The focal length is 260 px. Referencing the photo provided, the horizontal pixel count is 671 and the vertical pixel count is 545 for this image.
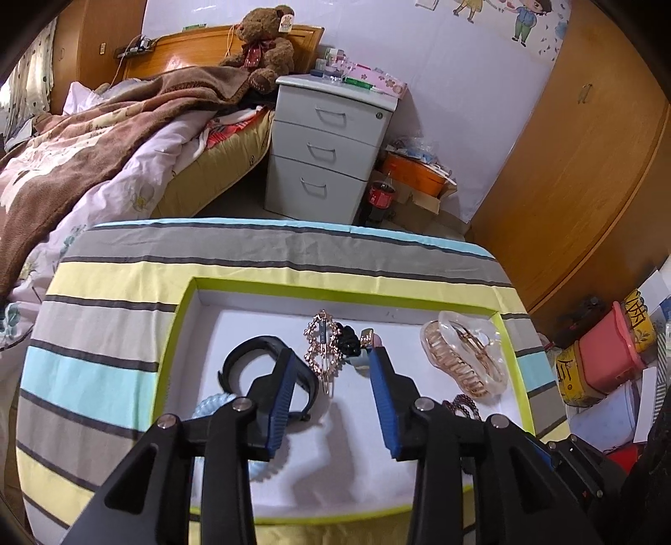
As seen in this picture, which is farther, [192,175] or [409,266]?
[192,175]

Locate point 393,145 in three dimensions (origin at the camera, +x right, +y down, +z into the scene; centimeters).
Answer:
(29.6, -68.5, 107.1)

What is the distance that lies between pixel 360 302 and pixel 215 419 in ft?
0.48

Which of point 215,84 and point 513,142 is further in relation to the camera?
point 513,142

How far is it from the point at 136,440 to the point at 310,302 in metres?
0.17

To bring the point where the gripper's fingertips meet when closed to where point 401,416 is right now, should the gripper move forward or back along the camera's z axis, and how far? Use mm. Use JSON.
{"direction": "back", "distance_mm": 56}

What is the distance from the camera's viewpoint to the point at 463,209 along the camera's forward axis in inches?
50.17

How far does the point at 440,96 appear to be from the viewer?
2.895 feet

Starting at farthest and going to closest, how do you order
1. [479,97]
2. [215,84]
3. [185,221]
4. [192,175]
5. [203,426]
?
1. [479,97]
2. [215,84]
3. [192,175]
4. [185,221]
5. [203,426]

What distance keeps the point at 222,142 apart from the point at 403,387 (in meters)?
0.81

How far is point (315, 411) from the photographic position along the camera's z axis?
0.16m

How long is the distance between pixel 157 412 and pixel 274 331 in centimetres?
10.5

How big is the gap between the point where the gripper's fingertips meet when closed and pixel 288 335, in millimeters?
69

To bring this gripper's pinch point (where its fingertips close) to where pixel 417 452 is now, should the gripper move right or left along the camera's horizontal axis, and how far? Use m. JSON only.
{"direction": "right", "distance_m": 0.027}

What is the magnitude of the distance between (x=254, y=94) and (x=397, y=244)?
2.902 ft

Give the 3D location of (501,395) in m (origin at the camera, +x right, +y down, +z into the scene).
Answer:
(0.164, 0.103, 0.194)

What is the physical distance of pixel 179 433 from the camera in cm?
6.2

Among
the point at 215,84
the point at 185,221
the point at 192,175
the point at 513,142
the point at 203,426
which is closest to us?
the point at 203,426

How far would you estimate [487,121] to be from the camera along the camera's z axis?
0.89 meters

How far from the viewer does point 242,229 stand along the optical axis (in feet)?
0.82

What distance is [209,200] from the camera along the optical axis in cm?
67.8

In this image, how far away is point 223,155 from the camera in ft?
2.12

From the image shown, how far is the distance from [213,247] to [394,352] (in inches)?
7.48

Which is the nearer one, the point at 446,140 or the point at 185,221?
the point at 185,221

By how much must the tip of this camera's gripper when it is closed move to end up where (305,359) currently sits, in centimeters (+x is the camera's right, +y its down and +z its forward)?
(-1.9, 1.6, 5.1)

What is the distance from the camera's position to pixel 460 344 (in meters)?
0.18

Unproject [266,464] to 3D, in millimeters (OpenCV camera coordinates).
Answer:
(-41, 109, 130)
